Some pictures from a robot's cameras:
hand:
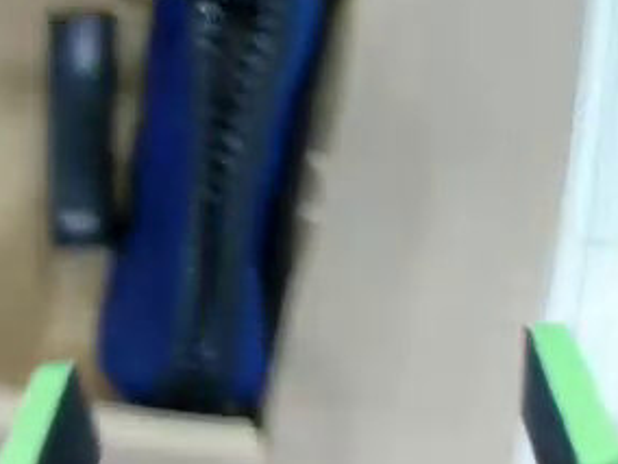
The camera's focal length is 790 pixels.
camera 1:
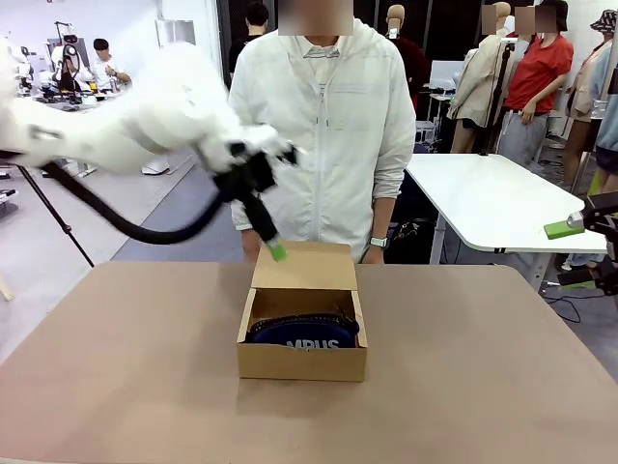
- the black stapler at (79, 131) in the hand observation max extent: 10.8 centimeters.
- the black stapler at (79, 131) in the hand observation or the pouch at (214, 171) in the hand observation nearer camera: The pouch.
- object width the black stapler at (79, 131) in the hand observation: 3.0 centimeters.
